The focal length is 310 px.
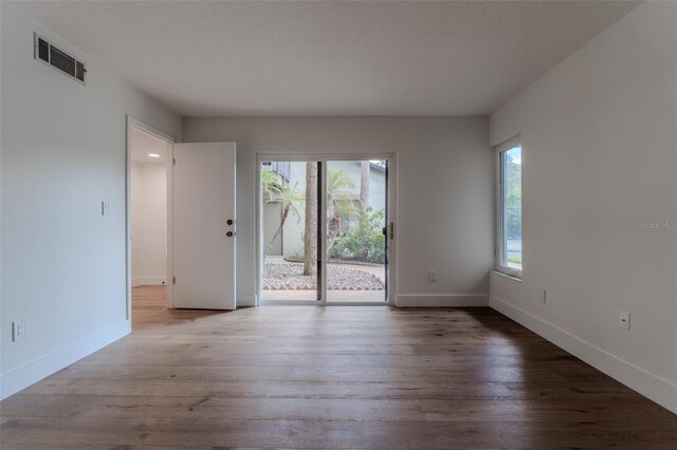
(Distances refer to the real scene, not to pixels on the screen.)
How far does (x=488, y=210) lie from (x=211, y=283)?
3.39 metres

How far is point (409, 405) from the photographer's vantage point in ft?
5.69

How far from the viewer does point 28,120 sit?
6.37 feet

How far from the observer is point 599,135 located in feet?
7.05

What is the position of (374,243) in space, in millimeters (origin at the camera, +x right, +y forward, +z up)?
(457, 3904, -232)

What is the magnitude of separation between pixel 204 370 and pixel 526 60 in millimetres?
3340

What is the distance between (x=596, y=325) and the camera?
2180 millimetres

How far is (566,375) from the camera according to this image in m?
2.06

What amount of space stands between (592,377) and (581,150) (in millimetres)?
1583

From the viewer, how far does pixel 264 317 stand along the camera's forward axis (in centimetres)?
333

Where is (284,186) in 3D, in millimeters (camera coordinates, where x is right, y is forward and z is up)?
(-689, 3938, 488)

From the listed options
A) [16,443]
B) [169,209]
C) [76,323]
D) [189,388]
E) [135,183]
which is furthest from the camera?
[135,183]

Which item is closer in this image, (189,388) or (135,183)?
(189,388)

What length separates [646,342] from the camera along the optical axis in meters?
1.82

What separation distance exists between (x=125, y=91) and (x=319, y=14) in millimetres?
2024

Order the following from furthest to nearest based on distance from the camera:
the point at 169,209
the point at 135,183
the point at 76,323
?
the point at 135,183
the point at 169,209
the point at 76,323

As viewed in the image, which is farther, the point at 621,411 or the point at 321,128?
the point at 321,128

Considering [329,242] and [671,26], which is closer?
[671,26]

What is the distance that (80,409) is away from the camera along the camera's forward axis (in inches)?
67.2

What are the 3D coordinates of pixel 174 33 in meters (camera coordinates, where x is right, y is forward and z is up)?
(-1.10, 2.08, 1.28)

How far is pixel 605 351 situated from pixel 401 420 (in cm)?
156

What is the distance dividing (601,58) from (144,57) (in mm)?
3298

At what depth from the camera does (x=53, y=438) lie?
148 centimetres
